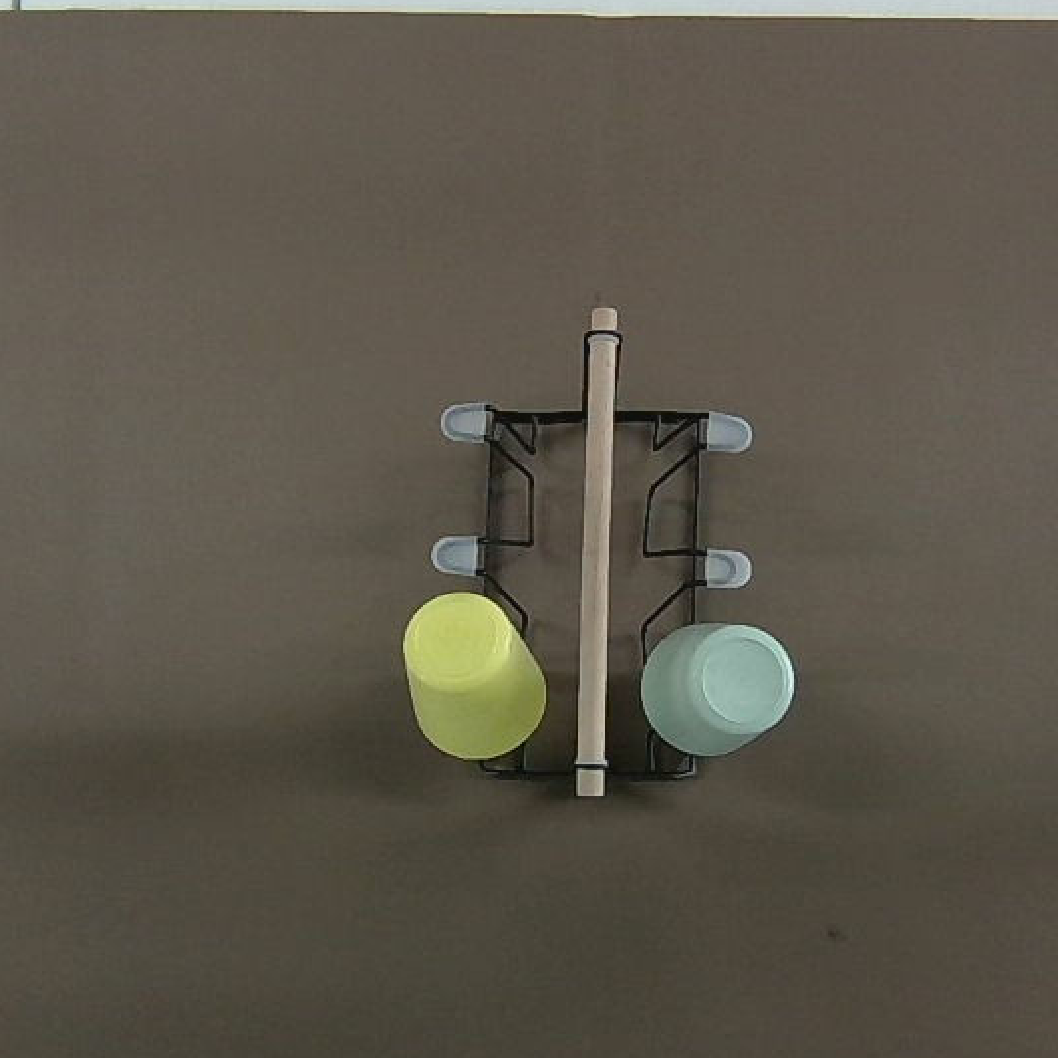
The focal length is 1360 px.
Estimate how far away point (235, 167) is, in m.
0.890
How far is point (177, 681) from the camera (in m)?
0.848
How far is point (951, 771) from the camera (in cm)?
84.3
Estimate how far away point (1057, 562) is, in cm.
85.7
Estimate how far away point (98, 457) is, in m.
0.872
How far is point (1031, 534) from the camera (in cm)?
86.5
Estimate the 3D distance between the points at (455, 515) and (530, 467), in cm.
5.7
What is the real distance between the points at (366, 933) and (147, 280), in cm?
44.1
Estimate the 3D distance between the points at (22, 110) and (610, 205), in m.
0.388
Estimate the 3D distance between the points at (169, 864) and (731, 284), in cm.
51.1
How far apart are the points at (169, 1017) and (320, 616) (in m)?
0.260
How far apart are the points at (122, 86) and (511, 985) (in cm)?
63.3
